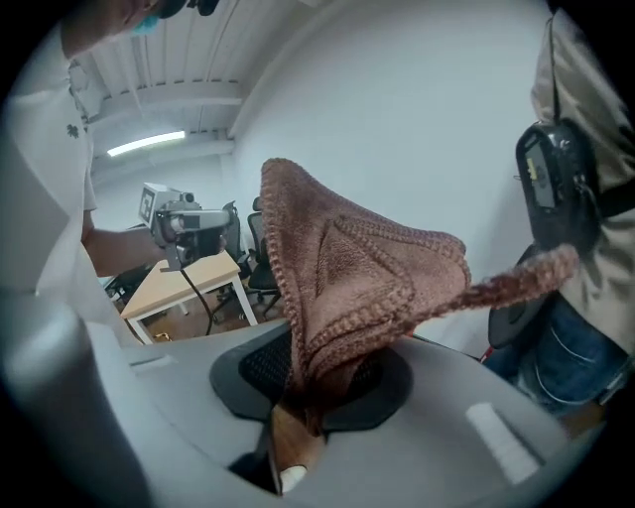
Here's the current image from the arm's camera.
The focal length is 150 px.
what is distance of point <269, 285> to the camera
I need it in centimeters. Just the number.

110.7

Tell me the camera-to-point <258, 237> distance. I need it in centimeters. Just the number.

142.1

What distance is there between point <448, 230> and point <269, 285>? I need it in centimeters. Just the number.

118.8

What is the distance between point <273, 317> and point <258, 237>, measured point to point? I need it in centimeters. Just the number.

76.8

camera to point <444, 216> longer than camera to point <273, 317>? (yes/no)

No

